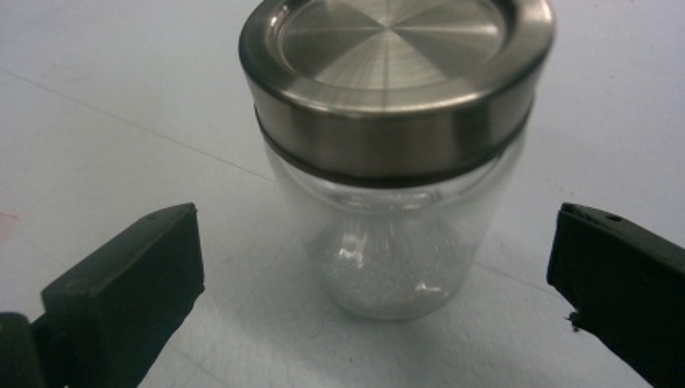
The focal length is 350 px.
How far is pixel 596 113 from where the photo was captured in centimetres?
20.2

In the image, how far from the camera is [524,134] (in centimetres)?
19.6

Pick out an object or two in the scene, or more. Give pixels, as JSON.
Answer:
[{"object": "round brushed metal lid", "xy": [396, 49]}]

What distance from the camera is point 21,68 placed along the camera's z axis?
305 mm

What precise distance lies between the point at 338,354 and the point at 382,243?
53mm

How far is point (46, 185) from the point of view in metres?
0.215

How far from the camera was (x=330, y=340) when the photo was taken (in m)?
0.143

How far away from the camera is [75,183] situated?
214mm

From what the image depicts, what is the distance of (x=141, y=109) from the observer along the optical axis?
0.829ft

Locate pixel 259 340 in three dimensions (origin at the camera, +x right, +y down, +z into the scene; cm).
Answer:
(-3.5, 6.1, 14.7)

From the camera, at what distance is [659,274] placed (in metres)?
0.062

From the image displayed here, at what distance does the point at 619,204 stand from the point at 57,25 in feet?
1.608

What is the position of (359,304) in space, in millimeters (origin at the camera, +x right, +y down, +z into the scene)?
(7, 47, 149)

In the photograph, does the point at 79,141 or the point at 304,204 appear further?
the point at 79,141

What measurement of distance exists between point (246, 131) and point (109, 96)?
0.421 ft

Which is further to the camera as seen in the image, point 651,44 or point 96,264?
point 651,44

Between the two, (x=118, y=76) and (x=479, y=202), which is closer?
(x=479, y=202)

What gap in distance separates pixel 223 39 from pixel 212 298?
23.1 cm
